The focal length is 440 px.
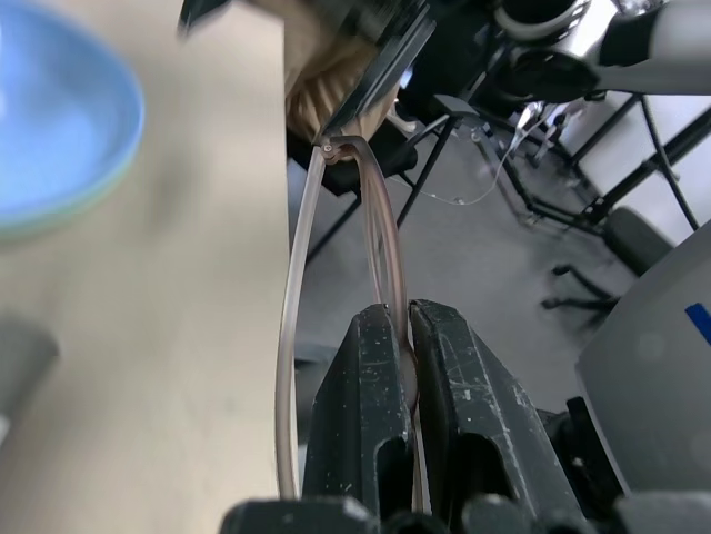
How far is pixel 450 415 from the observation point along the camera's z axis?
62 mm

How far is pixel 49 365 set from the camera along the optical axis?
163 millimetres

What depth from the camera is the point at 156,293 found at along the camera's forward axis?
0.208 metres

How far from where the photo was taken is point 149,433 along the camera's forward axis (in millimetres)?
170

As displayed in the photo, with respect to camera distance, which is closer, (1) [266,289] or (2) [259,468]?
(2) [259,468]

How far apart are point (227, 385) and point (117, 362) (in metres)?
0.047

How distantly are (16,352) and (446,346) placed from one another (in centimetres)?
16.3

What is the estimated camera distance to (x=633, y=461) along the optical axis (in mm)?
253

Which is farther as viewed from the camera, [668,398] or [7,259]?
[668,398]

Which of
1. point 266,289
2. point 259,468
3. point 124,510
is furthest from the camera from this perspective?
point 266,289

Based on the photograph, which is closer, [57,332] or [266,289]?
[57,332]

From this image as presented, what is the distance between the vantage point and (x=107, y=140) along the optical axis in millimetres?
237

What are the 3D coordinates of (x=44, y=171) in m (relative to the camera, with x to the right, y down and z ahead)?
(-0.147, -0.047, 0.204)

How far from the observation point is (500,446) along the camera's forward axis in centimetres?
5.8

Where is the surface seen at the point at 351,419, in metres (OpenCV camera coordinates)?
(-0.001, 0.021, 0.062)

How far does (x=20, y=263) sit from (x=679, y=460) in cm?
33.7

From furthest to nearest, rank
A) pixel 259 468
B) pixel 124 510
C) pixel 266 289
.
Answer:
pixel 266 289 > pixel 259 468 > pixel 124 510

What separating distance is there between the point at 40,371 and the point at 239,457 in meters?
0.082

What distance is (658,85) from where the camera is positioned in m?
0.303

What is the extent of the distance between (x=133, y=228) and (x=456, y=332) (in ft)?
0.649

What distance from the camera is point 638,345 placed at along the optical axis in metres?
0.265

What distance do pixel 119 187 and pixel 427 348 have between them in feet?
0.710

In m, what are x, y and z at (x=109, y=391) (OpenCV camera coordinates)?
(-0.097, 0.047, 0.171)
